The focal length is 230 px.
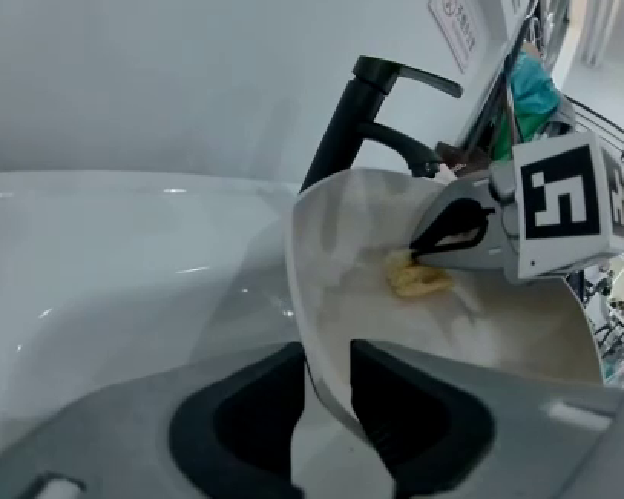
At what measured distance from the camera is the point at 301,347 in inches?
3.87

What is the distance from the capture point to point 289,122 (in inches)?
10.45

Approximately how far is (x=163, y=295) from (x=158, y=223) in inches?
2.45

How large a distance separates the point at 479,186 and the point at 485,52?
1.961 ft

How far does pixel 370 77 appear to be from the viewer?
171 millimetres

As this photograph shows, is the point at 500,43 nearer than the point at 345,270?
No

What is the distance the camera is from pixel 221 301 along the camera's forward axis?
0.148 metres

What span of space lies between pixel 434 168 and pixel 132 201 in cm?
24.7

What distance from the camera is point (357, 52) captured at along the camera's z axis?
248 millimetres

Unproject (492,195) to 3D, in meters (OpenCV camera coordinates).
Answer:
(0.143, -0.041, 0.149)

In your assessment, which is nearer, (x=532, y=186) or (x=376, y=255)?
(x=532, y=186)

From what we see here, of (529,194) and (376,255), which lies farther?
(376,255)

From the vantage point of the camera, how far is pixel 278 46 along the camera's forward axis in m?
0.194

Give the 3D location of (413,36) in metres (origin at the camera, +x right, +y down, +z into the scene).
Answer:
(0.163, -0.351, 0.271)

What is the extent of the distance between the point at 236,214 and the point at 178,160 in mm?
92

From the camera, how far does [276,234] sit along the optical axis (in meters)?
0.217

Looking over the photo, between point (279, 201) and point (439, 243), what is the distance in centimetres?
18.6

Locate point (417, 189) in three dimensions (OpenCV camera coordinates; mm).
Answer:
(132, -74, 264)

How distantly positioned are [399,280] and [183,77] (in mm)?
294

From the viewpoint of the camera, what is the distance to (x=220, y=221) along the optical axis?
192mm

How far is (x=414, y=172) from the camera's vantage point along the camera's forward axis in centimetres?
17.6

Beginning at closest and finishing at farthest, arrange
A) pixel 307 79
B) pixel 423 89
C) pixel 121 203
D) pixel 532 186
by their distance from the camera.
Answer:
pixel 532 186 → pixel 121 203 → pixel 307 79 → pixel 423 89

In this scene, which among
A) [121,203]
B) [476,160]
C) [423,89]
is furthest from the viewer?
[476,160]
